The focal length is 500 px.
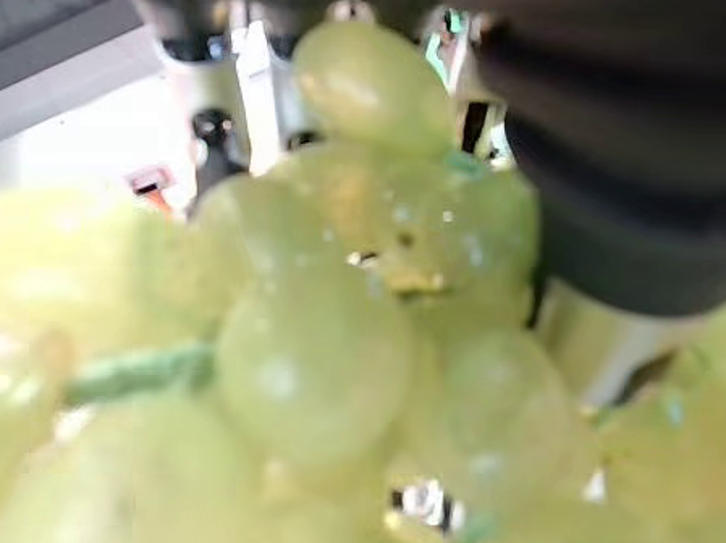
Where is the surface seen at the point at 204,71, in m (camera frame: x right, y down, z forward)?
(-0.034, -0.043, 0.109)

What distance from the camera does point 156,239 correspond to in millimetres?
74

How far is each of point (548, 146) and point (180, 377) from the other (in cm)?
5.5

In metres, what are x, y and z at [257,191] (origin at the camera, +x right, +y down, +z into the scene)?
(-0.016, -0.012, 0.077)

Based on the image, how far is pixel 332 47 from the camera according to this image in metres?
0.08

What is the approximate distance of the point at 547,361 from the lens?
0.07 meters

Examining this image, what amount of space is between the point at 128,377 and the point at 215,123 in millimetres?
71

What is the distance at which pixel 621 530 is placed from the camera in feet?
0.22

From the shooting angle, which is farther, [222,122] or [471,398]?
[222,122]

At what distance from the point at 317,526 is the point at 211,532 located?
1.4cm

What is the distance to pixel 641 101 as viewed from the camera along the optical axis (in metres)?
0.05

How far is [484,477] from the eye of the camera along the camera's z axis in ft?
0.23

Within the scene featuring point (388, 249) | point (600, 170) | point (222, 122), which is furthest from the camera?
point (222, 122)

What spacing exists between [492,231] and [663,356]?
0.091ft

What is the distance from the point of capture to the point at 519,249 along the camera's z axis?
0.07m

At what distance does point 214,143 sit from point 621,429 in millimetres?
101

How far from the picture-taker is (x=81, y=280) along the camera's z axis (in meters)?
0.07

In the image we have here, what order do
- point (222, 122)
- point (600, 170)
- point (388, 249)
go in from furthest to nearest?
point (222, 122)
point (388, 249)
point (600, 170)

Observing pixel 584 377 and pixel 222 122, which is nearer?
pixel 584 377

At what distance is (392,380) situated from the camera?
0.221 ft

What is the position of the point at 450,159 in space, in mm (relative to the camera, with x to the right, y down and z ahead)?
(14, -18, 82)

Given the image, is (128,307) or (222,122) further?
(222,122)
